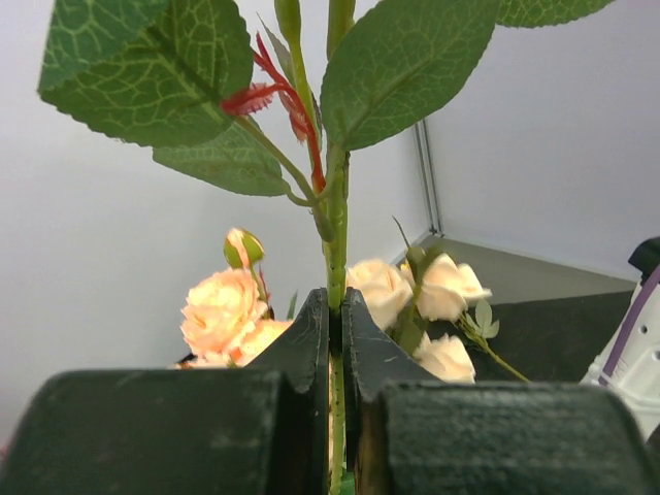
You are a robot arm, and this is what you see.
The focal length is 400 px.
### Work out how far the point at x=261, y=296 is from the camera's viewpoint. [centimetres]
29.7cm

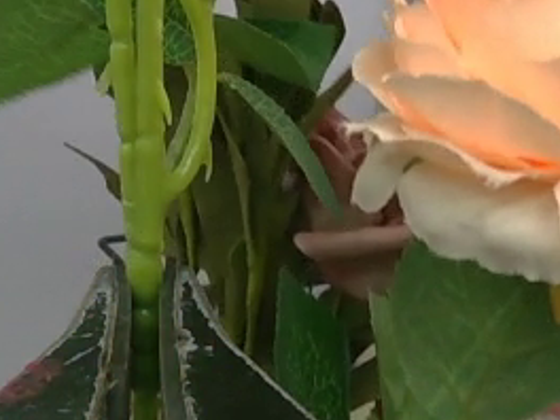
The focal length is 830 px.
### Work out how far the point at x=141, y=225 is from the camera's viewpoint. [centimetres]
12.8cm

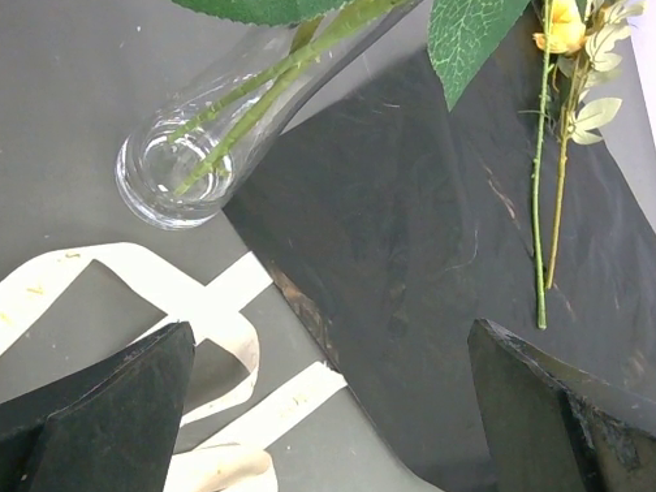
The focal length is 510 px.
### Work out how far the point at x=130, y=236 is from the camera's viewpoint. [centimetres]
29.8cm

